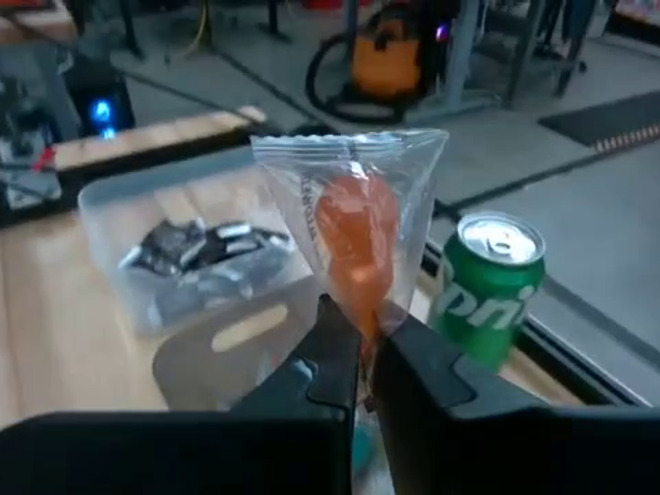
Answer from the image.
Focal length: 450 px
In this picture, how far from the camera is the orange wrapped sweet @ 358,248 (cm)? Just the number. Answer: 9
Need depth of the spot at 552,275 from the camera. [cm] Just the number. Answer: 170
Find the depth of the spot at 514,68. [cm] Just the number. Answer: 292
As seen in the photo, which lies farther from the camera: the spot at 171,25 or the spot at 547,354? Answer: spot at 171,25
what is distance of the spot at 153,96 to the camera
[cm] Just the number. Answer: 303
How far back from the lens is the spot at 453,66 (cm)? Just the number. Answer: 275
Estimate how far from the lens the spot at 286,112 is. [cm] Just the number. Answer: 281
Report the point-to-point distance between the spot at 552,275 and the orange wrapped sweet @ 358,248. [cm] Just the number. Answer: 181
